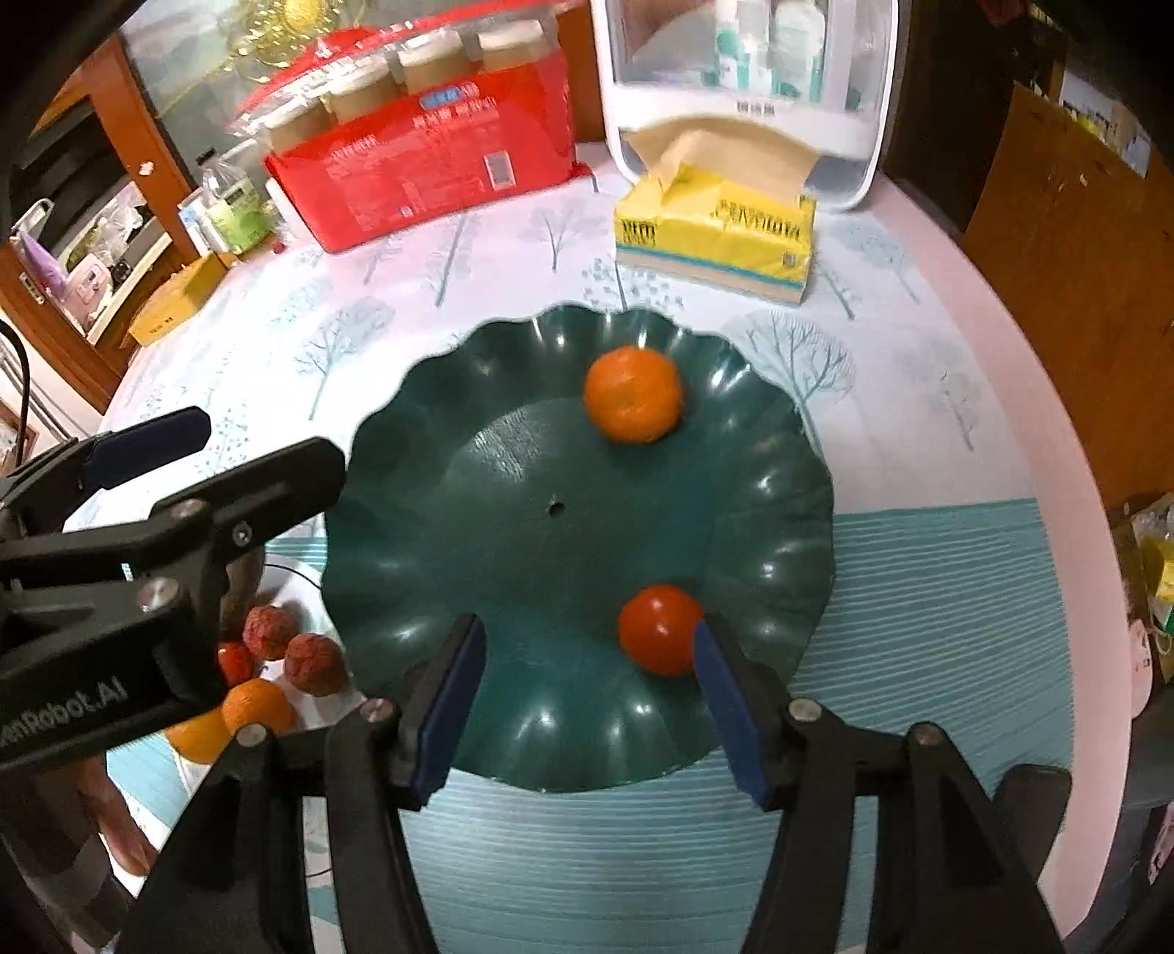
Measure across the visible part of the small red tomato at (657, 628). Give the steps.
Actual size ≈ 3.4 cm
Edge pixels: (649, 672), (667, 584)
Apparent size = sqrt((667 - 649)^2 + (672 - 584)^2) = 90 px
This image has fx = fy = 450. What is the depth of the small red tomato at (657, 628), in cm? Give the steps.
Distance from the camera = focal length * actual size / apparent size = 450 * 3.4 / 90 = 17.0 cm
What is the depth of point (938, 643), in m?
0.16
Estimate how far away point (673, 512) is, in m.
0.20
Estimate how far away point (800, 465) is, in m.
0.18
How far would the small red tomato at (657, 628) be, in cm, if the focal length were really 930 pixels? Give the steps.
Distance from the camera = focal length * actual size / apparent size = 930 * 3.4 / 90 = 35.1 cm
